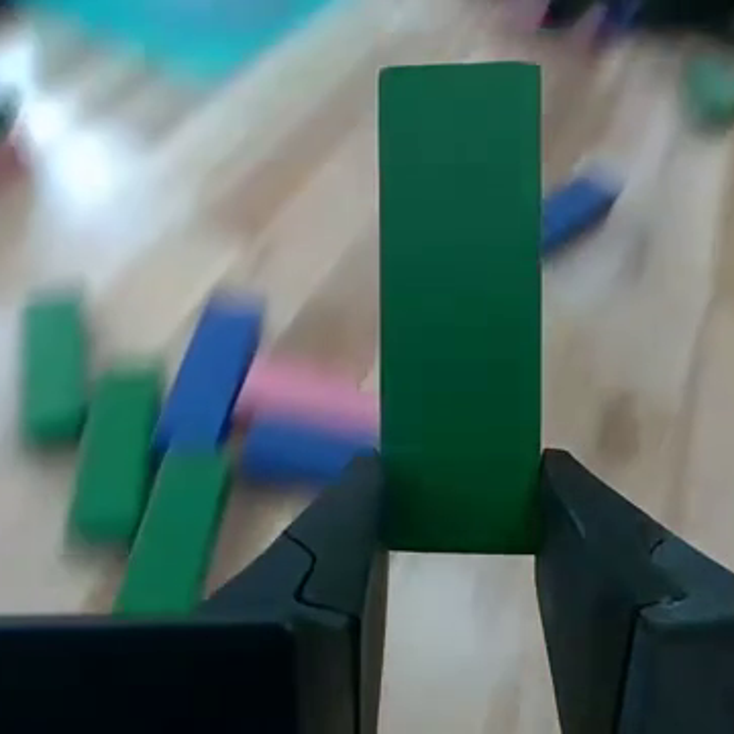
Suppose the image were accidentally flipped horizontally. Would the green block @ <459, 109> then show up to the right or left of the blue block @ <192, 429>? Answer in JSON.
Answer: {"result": "left"}
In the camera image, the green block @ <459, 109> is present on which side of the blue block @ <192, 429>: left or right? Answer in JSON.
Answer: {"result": "right"}
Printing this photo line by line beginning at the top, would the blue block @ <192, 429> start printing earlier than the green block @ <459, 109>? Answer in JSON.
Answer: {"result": "no"}
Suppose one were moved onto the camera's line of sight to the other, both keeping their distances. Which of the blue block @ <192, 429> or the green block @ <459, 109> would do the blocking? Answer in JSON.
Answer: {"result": "the green block"}
